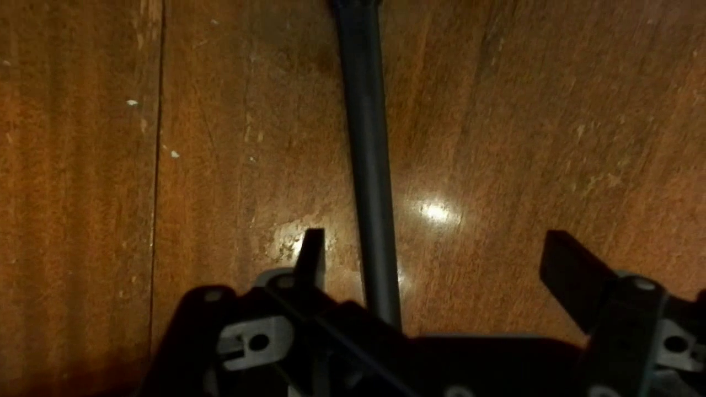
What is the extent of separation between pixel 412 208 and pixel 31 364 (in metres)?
0.306

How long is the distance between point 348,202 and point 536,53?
16.1 centimetres

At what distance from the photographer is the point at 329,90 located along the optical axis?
10.40 inches

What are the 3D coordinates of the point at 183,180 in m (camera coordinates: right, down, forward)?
(-0.116, -0.013, 0.273)

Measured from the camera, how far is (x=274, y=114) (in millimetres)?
266

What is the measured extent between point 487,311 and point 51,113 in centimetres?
33.9

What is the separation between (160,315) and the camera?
302 mm

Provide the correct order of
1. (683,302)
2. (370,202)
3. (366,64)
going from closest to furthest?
(683,302) < (366,64) < (370,202)

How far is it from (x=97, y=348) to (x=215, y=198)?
15.2 cm

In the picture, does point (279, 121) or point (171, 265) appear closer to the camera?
point (279, 121)

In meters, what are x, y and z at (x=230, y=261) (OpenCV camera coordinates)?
(-0.091, 0.045, 0.294)

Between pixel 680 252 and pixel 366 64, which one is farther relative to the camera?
pixel 680 252

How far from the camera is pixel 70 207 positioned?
10.67 inches

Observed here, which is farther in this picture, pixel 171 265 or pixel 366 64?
pixel 171 265

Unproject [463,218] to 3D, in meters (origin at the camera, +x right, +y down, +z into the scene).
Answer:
(0.080, 0.014, 0.302)

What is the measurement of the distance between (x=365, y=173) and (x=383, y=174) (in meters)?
0.012

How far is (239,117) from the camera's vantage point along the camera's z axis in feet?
0.865

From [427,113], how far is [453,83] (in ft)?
0.084

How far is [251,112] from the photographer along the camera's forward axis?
264 mm

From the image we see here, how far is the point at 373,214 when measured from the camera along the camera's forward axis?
0.881ft

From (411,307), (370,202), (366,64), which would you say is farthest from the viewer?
(411,307)

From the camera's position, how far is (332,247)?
0.980ft

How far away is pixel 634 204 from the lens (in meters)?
0.311
